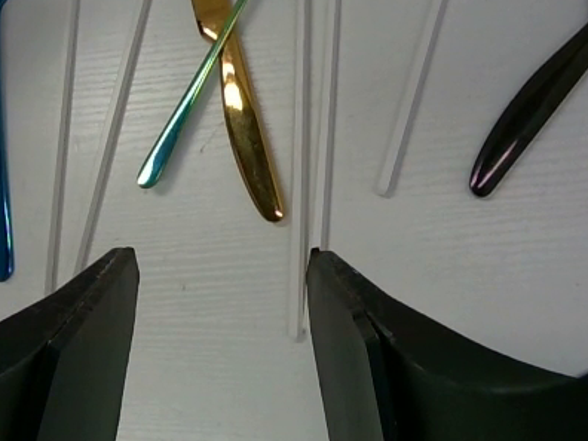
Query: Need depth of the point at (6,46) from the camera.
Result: The camera is 0.303 meters from the point at (6,46).
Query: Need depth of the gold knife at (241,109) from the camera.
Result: The camera is 0.284 meters from the gold knife at (241,109).
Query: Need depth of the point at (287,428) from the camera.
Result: The camera is 0.283 meters from the point at (287,428).
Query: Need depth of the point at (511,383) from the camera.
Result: The camera is 0.068 meters from the point at (511,383).
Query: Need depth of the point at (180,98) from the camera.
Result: The camera is 0.292 meters from the point at (180,98).
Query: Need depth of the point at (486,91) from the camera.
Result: The camera is 0.276 meters from the point at (486,91).
